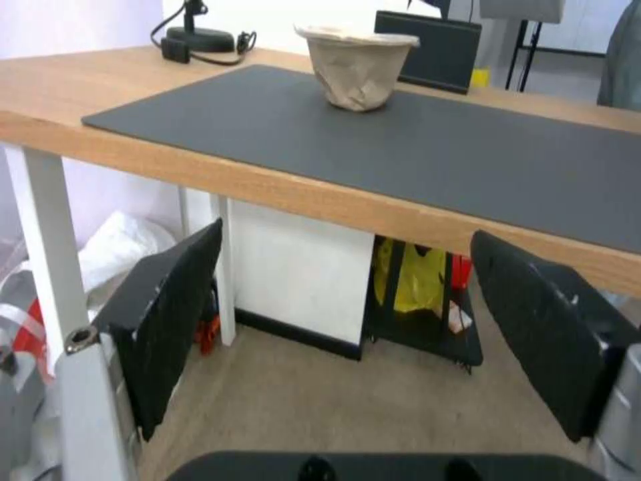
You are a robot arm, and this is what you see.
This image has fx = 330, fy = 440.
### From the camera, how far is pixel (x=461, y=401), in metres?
Roughly 1.094 metres

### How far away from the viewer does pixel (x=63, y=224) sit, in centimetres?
Roughly 44.5 centimetres

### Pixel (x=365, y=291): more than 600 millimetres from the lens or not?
Yes

